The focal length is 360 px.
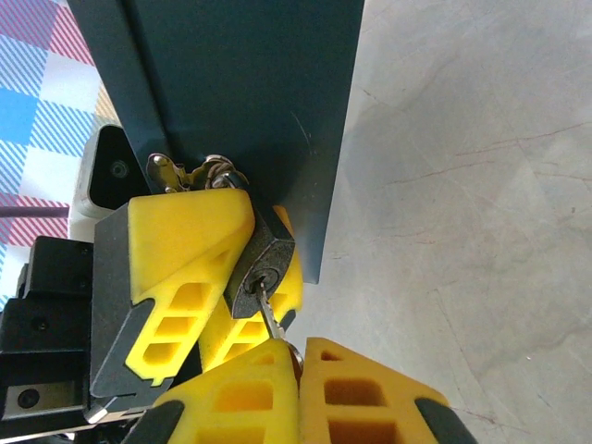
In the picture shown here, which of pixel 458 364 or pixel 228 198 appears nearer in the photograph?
pixel 228 198

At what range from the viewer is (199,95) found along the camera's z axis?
11.0 cm

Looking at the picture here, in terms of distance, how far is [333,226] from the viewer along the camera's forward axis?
257 millimetres

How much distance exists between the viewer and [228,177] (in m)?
0.123

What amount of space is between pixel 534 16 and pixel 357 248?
5.72 inches

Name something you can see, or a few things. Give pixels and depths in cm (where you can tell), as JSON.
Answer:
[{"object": "hasp", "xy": [187, 177], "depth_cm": 12.7}, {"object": "tin", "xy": [250, 83]}, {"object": "key", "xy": [269, 314], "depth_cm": 10.7}, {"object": "padlock", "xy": [262, 266], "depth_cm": 10.7}]

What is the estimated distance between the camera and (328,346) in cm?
8.4

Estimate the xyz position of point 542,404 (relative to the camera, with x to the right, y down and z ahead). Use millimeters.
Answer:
(92, 67, 132)

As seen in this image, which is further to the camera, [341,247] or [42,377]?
[341,247]

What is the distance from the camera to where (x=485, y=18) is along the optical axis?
0.180 metres

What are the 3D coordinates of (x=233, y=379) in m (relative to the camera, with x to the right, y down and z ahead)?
(-0.011, 0.031, 0.071)

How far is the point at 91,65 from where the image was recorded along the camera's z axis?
2.230ft

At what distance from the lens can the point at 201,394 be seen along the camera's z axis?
6.5 centimetres

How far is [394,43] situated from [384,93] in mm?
33

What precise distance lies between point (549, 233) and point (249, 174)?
0.386ft

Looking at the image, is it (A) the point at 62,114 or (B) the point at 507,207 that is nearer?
(B) the point at 507,207

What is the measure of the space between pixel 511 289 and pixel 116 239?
150mm

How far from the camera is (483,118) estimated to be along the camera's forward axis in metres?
0.172
